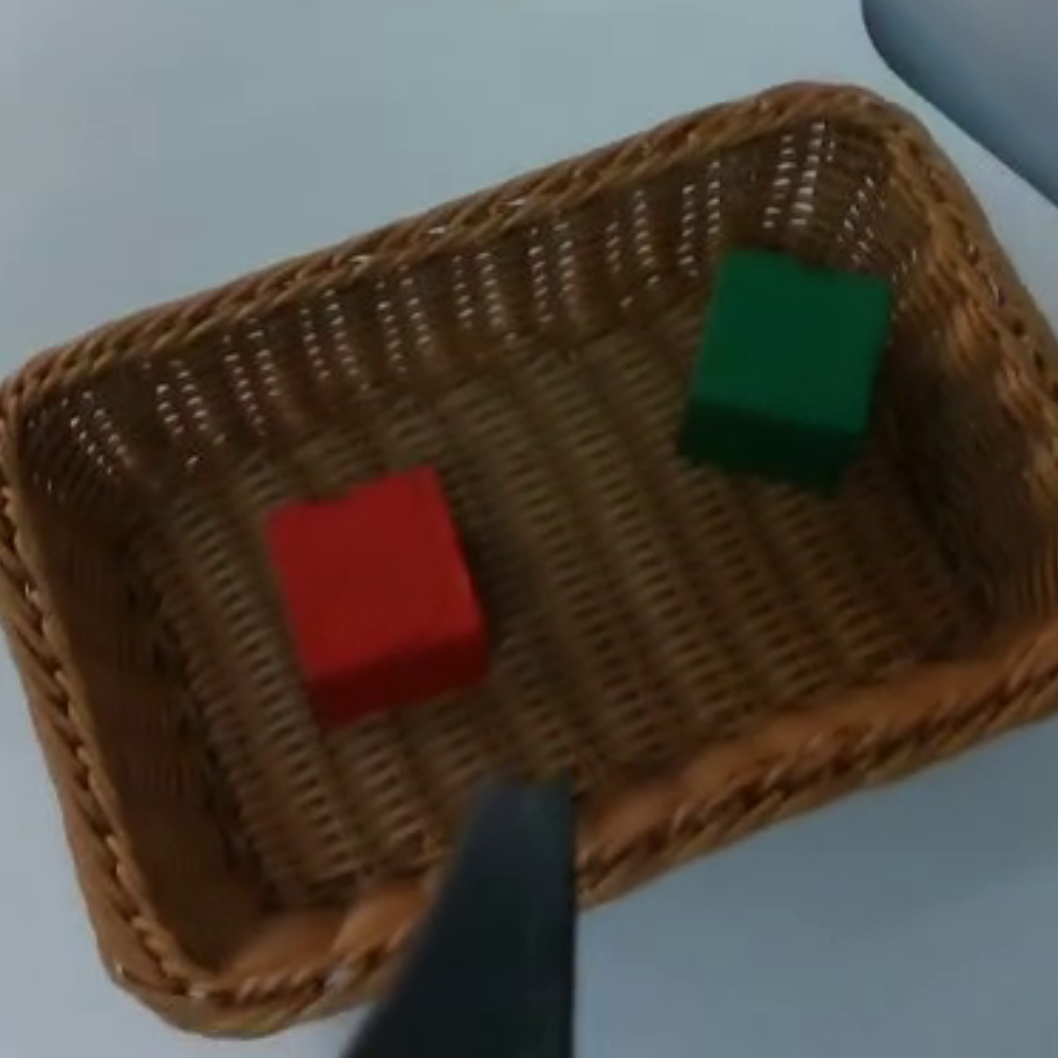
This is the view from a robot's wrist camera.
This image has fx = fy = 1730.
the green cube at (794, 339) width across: 5 centimeters.
